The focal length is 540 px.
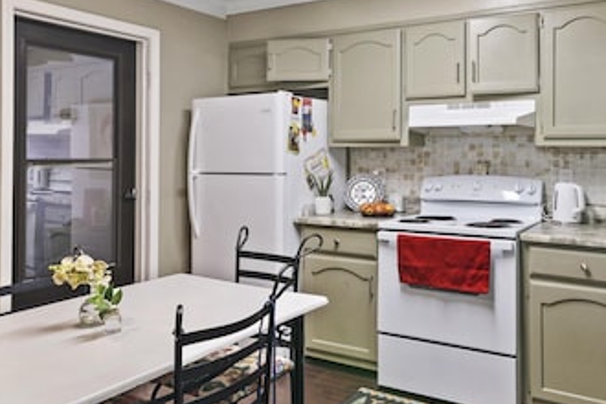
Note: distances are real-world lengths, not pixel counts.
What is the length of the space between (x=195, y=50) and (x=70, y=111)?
944 mm

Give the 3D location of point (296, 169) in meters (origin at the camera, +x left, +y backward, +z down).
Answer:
(0.03, -3.36, -0.21)

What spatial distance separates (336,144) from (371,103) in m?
0.37

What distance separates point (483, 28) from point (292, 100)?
1215mm

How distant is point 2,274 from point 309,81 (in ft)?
6.58

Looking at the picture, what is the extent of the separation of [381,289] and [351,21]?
1683mm

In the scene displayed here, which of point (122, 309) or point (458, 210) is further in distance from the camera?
point (458, 210)

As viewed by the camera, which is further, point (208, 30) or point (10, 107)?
point (208, 30)

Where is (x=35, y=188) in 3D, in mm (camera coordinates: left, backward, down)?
(1405, -3101, -94)

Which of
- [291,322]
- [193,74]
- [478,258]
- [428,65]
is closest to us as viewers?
[291,322]

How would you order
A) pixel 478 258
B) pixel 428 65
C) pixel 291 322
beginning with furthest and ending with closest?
pixel 428 65
pixel 478 258
pixel 291 322

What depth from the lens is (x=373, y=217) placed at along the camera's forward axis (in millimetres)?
3322

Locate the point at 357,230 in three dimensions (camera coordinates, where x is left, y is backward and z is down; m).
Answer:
(-0.33, -3.16, 0.16)

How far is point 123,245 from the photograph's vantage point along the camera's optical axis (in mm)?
3559

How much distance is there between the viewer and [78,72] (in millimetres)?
3238

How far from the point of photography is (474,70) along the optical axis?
2.92m

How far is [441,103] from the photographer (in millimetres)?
3074

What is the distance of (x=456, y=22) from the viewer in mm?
2971

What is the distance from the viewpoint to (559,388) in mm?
2571

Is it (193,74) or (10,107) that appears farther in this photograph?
(193,74)

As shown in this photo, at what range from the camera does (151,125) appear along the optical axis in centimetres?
351

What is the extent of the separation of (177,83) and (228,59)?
20.8 inches

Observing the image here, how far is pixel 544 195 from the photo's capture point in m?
3.04
